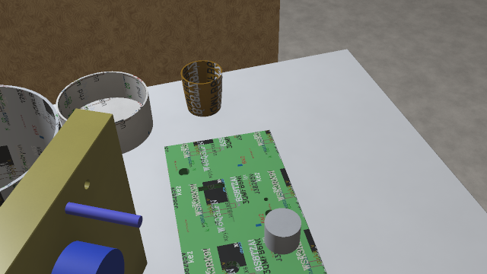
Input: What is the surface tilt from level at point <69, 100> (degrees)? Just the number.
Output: 90
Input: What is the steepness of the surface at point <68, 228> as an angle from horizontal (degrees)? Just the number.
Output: 90
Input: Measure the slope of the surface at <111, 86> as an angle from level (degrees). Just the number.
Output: 90
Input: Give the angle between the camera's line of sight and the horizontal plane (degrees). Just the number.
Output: 42
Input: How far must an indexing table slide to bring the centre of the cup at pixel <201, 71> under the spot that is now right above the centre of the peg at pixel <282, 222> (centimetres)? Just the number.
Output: 22
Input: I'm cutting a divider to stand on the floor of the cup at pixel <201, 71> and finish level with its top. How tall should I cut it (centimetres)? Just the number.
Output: 4
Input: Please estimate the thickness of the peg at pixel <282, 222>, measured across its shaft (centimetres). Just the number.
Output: 3
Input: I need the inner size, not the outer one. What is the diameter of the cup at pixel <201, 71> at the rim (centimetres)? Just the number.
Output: 4
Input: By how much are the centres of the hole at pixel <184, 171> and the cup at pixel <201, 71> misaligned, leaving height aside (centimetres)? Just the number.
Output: 12
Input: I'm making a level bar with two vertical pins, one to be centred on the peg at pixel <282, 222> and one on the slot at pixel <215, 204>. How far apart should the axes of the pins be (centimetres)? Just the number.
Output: 7
